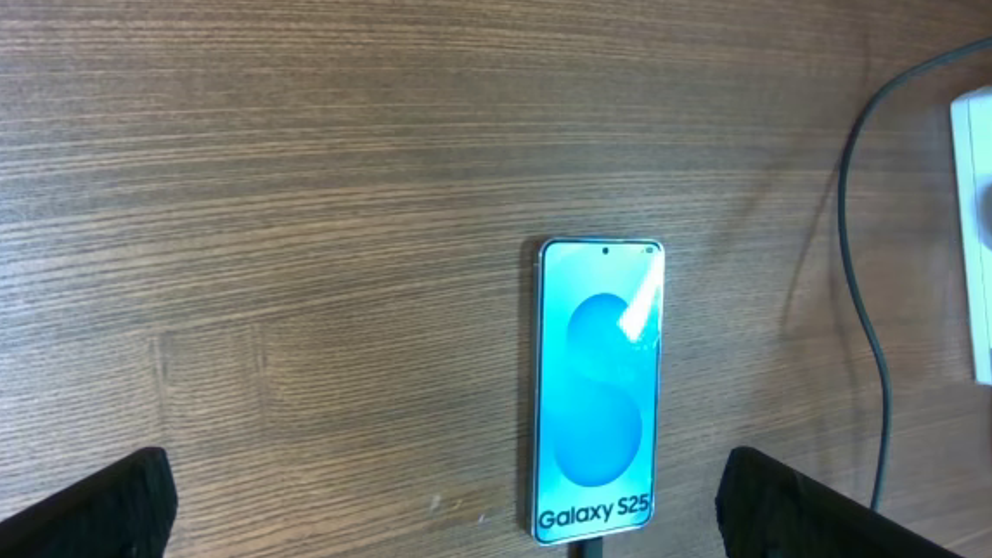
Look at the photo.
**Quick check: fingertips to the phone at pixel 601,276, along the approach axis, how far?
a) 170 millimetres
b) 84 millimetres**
a

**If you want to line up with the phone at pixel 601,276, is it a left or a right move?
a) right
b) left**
a

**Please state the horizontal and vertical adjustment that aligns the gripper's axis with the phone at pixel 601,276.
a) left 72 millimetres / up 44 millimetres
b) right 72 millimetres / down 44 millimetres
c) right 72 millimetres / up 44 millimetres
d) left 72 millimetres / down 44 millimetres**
b

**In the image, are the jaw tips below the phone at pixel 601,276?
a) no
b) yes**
b

